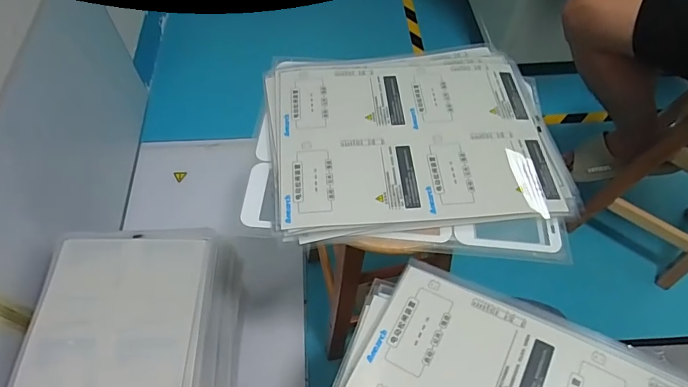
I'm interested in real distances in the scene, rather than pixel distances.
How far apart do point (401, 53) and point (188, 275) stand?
120.7cm

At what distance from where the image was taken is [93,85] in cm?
112.5

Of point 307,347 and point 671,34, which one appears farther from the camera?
point 307,347

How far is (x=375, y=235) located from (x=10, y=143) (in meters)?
0.73

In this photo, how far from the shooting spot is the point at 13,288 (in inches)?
31.55

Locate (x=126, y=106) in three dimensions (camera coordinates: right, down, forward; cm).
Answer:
(-66.3, -26.5, 133.2)

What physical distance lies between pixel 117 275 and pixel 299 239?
1.595 ft

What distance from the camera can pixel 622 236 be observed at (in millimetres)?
1238

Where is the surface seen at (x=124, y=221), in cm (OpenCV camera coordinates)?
(-62.5, 8.0, 124.9)

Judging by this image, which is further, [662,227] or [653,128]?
[662,227]

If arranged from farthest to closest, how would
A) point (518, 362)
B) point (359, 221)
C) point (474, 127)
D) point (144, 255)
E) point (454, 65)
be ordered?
point (144, 255) → point (454, 65) → point (474, 127) → point (359, 221) → point (518, 362)

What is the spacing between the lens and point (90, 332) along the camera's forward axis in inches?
31.52

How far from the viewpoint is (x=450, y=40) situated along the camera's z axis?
168.3cm

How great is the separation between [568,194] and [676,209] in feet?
3.34

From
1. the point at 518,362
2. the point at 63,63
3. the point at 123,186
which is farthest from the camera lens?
the point at 123,186

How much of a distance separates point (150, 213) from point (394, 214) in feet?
3.19

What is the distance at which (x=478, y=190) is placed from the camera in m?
0.58

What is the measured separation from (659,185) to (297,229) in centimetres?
127.9

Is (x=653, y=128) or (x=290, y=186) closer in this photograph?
(x=290, y=186)

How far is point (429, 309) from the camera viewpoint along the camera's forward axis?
1.703 ft

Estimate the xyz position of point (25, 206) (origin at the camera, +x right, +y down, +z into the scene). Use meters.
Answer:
(-0.617, 0.025, 0.850)

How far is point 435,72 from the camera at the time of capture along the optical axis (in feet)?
2.25

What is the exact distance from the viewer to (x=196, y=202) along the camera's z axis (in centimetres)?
133.3
